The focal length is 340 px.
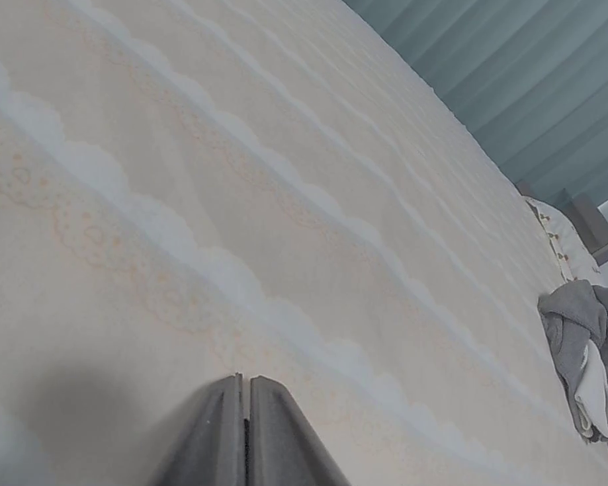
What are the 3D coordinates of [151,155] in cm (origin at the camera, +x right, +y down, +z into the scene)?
(-5.4, -3.1, 11.3)

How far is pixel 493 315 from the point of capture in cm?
28.6

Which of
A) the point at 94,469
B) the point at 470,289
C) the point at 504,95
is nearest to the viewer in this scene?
the point at 94,469

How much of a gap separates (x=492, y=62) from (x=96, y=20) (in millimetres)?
1514

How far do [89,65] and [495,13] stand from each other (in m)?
1.511

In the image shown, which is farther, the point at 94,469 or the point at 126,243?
the point at 126,243

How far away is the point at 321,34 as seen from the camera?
399 mm

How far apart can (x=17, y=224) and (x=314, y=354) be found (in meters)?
0.103

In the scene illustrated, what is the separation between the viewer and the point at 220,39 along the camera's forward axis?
0.196 meters

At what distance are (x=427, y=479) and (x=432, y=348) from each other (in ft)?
0.226

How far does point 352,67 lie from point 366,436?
402 mm

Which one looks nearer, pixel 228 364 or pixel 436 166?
pixel 228 364

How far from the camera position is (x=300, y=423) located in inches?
3.04

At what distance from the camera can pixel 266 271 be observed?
125mm

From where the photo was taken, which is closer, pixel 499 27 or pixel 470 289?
pixel 470 289

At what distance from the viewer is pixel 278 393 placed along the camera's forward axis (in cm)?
8.8

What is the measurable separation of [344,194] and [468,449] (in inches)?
6.11

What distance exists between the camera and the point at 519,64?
118.2cm

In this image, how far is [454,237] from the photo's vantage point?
30.8cm

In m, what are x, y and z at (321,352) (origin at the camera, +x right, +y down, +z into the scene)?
(0.007, 0.040, 0.125)

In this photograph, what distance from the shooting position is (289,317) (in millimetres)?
122

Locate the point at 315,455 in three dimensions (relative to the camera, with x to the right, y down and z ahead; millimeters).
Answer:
(3, 44, 66)

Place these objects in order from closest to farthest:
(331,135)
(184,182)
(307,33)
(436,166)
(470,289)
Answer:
(184,182)
(331,135)
(470,289)
(307,33)
(436,166)
